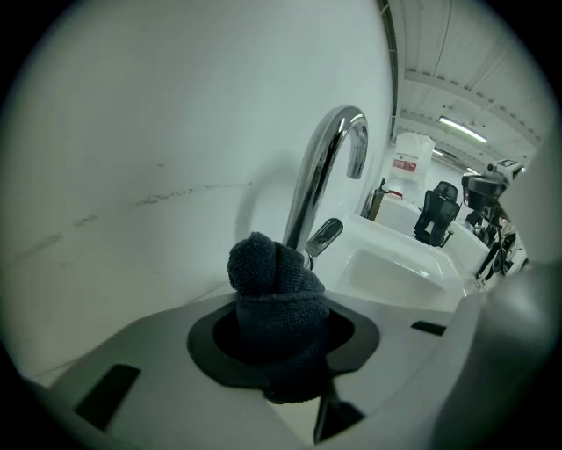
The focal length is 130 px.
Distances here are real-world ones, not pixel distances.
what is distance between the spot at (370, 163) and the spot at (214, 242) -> 1158 millimetres
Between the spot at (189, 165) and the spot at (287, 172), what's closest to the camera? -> The spot at (189, 165)
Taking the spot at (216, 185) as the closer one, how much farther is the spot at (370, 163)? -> 741 millimetres
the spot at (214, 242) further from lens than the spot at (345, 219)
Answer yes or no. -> No
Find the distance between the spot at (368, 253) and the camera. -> 356 millimetres
